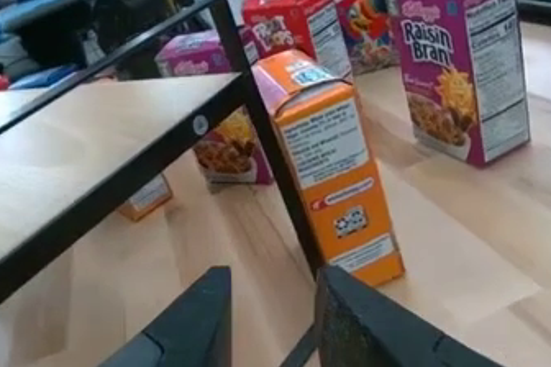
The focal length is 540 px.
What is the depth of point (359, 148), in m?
0.262
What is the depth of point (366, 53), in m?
0.548
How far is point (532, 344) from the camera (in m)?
0.241
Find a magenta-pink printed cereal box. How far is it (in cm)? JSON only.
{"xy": [456, 35], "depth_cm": 32.2}
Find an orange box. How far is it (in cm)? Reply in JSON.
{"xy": [310, 99], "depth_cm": 25.0}
